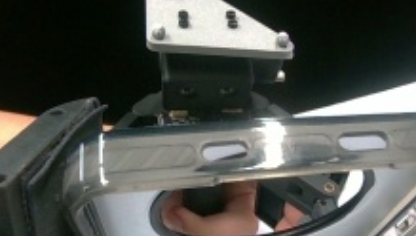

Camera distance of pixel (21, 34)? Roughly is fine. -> 96 centimeters
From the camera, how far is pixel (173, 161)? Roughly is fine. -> 7 centimeters
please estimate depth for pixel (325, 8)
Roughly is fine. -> 108 centimeters
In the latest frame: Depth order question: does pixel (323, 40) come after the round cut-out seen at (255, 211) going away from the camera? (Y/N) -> Y
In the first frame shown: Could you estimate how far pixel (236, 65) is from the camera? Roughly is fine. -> 18 centimeters
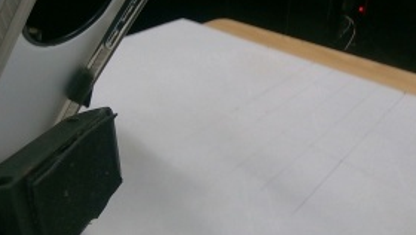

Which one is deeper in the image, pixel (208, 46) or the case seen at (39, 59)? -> pixel (208, 46)
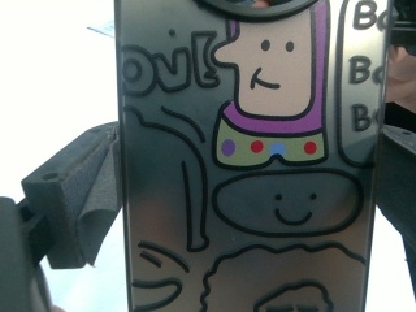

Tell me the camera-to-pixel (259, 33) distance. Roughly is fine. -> 7 centimeters
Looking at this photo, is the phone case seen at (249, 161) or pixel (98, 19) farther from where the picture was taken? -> pixel (98, 19)
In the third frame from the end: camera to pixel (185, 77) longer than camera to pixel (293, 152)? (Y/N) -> Y
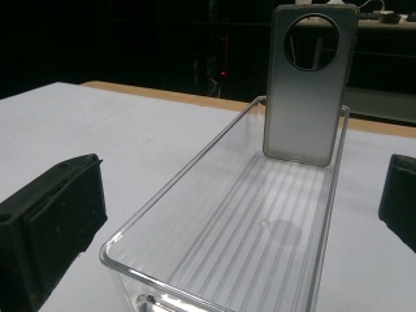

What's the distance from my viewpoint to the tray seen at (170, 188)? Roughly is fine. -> 18 centimeters
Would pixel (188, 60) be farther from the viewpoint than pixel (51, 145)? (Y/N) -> Y
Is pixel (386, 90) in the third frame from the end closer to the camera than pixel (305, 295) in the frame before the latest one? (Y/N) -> N
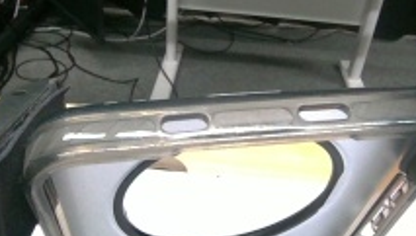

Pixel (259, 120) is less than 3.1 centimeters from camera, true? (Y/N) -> N
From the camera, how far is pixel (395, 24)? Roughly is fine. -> 201 centimeters
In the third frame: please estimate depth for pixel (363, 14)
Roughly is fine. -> 7 centimeters
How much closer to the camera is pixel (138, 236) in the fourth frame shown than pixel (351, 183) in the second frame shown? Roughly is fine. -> 7 centimeters
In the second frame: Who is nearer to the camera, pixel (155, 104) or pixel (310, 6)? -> pixel (155, 104)
